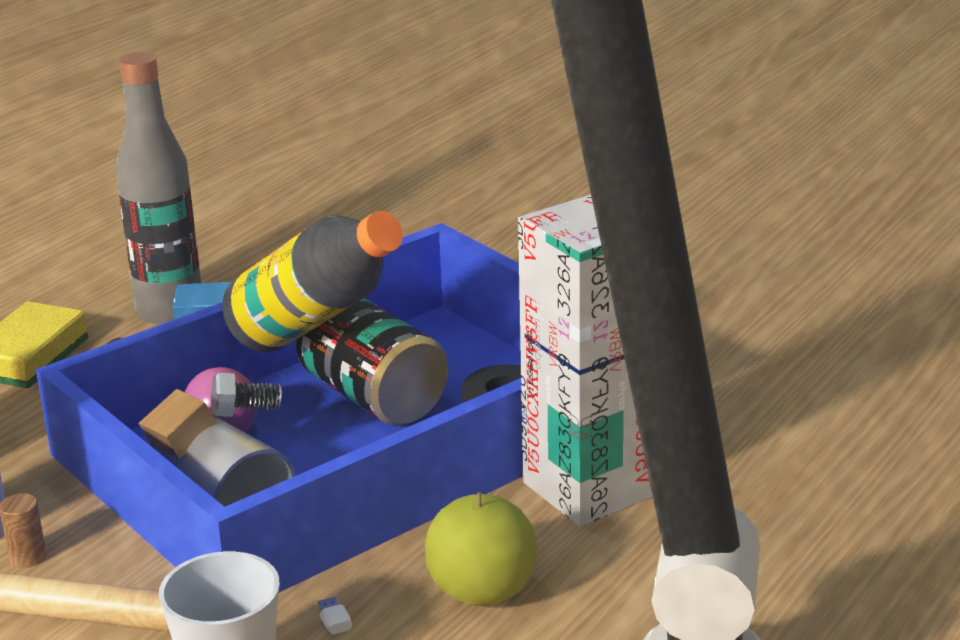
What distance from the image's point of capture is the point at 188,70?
206.7cm

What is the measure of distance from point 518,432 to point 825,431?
243mm

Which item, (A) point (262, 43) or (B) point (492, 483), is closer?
(B) point (492, 483)

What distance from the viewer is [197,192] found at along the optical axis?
68.95 inches

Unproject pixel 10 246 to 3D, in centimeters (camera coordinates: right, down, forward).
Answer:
(-44.6, -7.0, 165.2)

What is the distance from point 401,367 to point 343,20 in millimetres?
1002

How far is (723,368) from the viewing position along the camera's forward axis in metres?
1.411

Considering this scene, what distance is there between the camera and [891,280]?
5.049 ft

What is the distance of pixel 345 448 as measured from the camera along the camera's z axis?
1.315 m

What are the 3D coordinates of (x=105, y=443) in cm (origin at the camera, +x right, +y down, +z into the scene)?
(-26.4, 8.7, 122.4)

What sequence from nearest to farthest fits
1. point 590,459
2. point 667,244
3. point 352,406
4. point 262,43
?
point 667,244 < point 590,459 < point 352,406 < point 262,43

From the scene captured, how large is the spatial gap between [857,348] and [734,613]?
0.494 m

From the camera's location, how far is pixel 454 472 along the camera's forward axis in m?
1.232

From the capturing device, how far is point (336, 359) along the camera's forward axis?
52.57 inches

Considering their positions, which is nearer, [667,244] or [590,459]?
[667,244]

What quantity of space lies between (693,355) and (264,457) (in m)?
0.411

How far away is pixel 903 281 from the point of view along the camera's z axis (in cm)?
153.7
